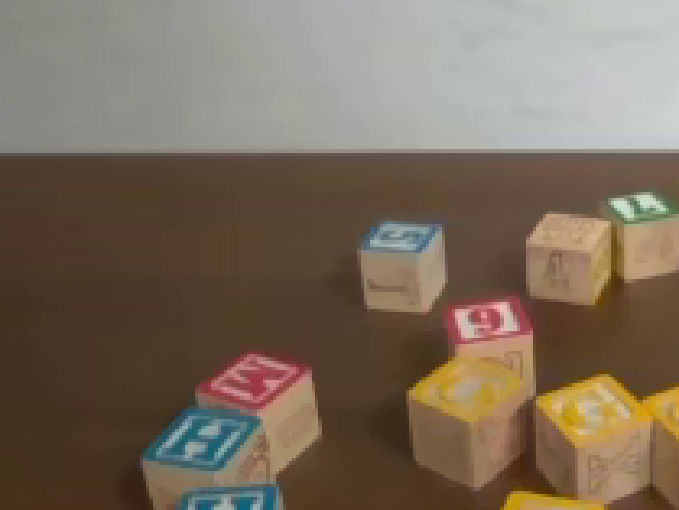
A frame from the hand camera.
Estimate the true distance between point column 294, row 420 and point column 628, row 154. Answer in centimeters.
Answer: I'd say 31 cm.
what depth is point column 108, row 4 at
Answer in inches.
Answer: The camera is 25 in from point column 108, row 4.
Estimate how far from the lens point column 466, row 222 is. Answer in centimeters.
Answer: Depth: 55 cm.
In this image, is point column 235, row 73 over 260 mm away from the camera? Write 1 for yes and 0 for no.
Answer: 1
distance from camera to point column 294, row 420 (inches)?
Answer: 15 in, roughly.
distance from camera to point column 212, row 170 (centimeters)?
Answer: I'd estimate 65 cm.
